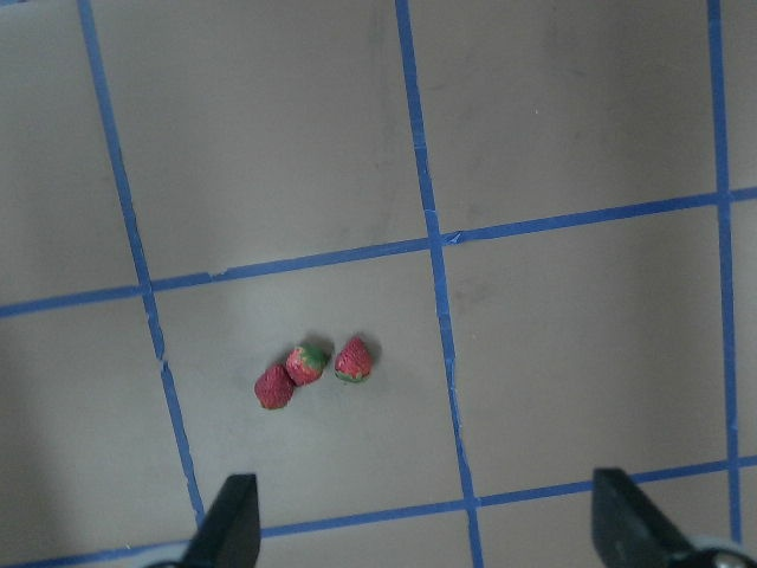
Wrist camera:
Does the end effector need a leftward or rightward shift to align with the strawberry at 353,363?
left
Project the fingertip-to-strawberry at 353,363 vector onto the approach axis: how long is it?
27.9 centimeters
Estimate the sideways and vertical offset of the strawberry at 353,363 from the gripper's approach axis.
3.7 centimeters left; 3.4 centimeters down
